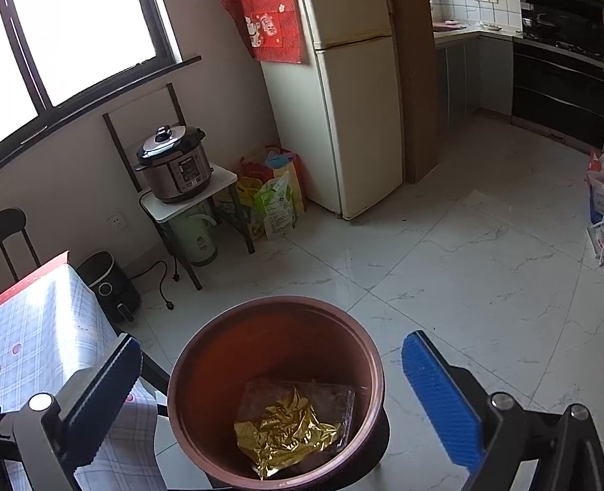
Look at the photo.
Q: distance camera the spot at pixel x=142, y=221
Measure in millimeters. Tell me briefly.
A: 1518 millimeters from the camera.
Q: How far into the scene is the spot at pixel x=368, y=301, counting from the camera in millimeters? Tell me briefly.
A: Its depth is about 1257 millimeters.
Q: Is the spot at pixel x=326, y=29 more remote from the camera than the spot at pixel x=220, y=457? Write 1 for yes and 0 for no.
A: 1
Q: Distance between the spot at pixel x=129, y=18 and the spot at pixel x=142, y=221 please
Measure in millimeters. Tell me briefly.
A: That's roughly 1087 millimeters.
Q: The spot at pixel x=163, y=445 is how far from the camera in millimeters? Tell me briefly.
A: Roughly 894 millimeters from the viewpoint.
